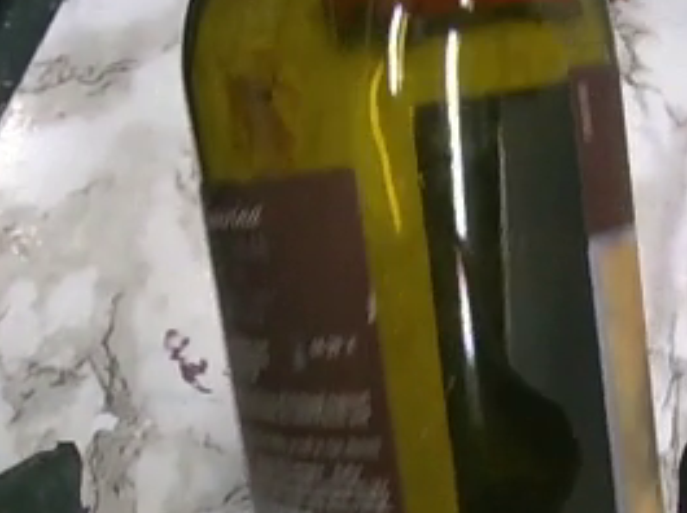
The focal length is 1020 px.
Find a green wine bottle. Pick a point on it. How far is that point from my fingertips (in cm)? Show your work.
Where the fingertips would meet: at (375, 475), depth ≈ 14.9 cm
Green wine bottle: at (397, 47), depth ≈ 14.9 cm
Ahead = object depth − fingertip depth = 14.9 − 14.9 = 0.0 cm
Right of the fingertips ≈ 0.3 cm
Down from the fingertips ≈ -6.3 cm
Total distance = √(ahead² + right² + down²) = √(0.0² + 0.3² + (-6.3)²) = 6.3 cm
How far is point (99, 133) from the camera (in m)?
0.361
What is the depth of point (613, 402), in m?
0.161
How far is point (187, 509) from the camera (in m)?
0.334
